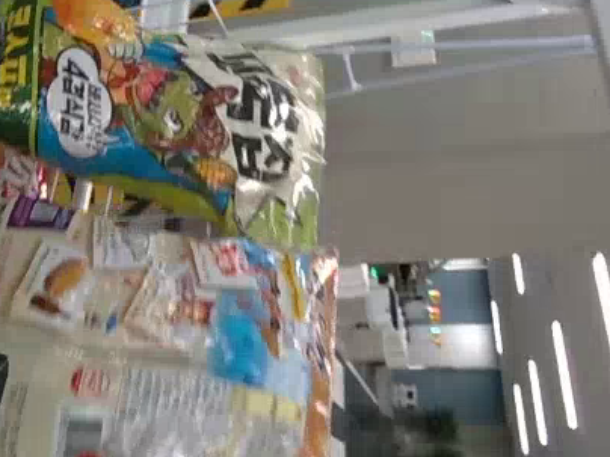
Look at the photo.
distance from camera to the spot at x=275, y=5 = 75.0 in
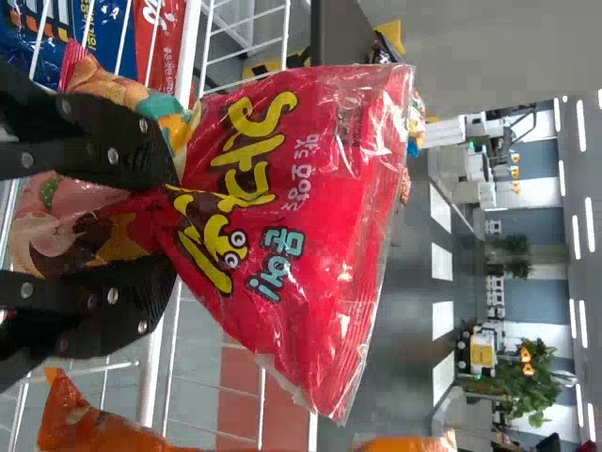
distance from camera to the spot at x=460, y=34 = 55.0 in
